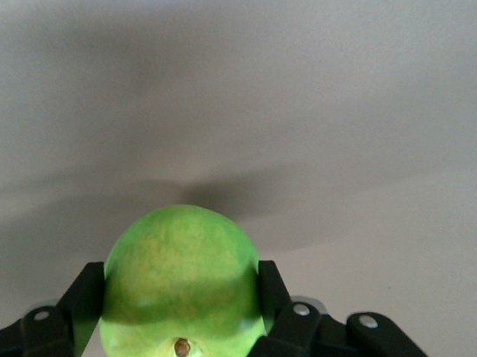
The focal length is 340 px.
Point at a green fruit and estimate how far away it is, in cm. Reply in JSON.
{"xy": [182, 294], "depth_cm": 13.5}
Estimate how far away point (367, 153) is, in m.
0.203
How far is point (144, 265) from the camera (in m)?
0.144
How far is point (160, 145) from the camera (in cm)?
19.4
